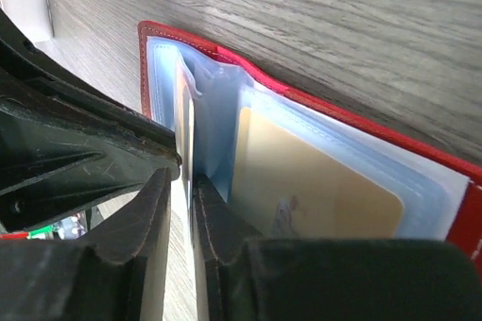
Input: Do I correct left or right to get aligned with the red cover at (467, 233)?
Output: From what I can see, right.
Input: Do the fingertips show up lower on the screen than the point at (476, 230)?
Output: No.
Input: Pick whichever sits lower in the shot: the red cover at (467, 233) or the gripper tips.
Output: In the shot, the red cover at (467, 233) appears lower than the gripper tips.
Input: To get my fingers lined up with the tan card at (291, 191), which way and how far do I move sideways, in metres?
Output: Maybe 0.04m to the right.
